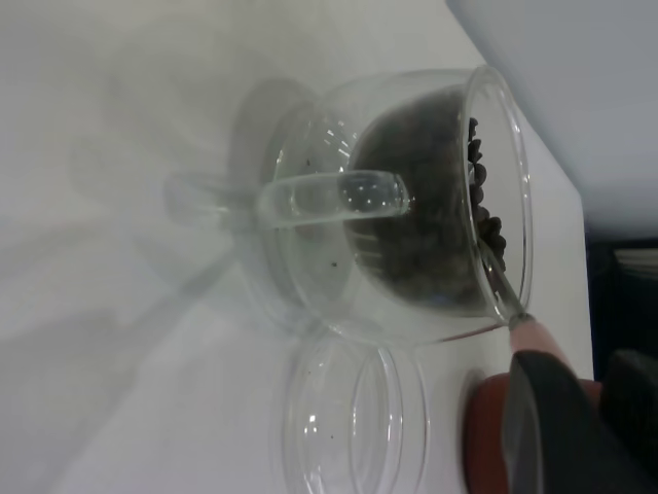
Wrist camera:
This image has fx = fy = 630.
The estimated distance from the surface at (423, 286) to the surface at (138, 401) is 0.096 m.
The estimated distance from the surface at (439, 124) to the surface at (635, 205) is 0.910 m.
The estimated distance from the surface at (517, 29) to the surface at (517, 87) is 0.107 m.
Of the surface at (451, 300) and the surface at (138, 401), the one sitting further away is the surface at (451, 300).
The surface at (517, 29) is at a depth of 0.526 m.
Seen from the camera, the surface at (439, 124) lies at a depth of 0.198 m.
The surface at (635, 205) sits 0.996 m from the camera.
